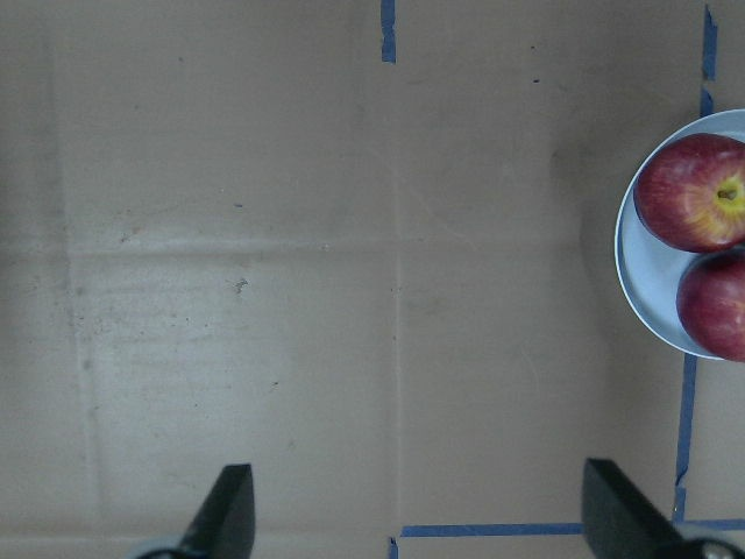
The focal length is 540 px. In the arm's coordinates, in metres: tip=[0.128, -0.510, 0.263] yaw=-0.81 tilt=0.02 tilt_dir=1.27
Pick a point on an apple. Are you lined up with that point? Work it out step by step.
Apple: pixel (689, 191)
Where the gripper would land: (394, 328)
Gap right in the picture ≈ 0.186 m
Gap up in the picture ≈ 0.097 m
Picture right, in the arm's axes = (cos(yaw), sin(yaw)) = (cos(-0.81), sin(-0.81)) = (0.689, -0.724)
Picture up, in the arm's axes = (-sin(yaw), cos(yaw)) = (0.724, 0.689)
Move = gap right × picture right + gap up × picture up = 0.186 × (0.689, -0.724) + 0.097 × (0.724, 0.689) = (0.198, -0.068) m
Goal = tip + move = (0.128, -0.510) + (0.198, -0.068) = (0.326, -0.578) m
Length of the move = √(0.198² + (-0.068)²) = 0.209 m
Lined up (within 0.02 m)? 0.209 ≥ 0.02, so no
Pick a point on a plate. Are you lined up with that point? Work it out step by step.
Plate: pixel (650, 267)
Where the gripper would land: (394, 328)
Gap right in the picture ≈ 0.193 m
Gap up in the picture ≈ 0.045 m
Picture right, in the arm's axes = (cos(yaw), sin(yaw)) = (cos(-0.81), sin(-0.81)) = (0.689, -0.724)
Picture up, in the arm's axes = (-sin(yaw), cos(yaw)) = (0.724, 0.689)
Move = gap right × picture right + gap up × picture up = 0.193 × (0.689, -0.724) + 0.045 × (0.724, 0.689) = (0.166, -0.109) m
Goal = tip + move = (0.128, -0.510) + (0.166, -0.109) = (0.294, -0.619) m
Length of the move = √(0.166² + (-0.109)²) = 0.199 m
Lined up (within 0.02 m)? 0.199 ≥ 0.02, so no
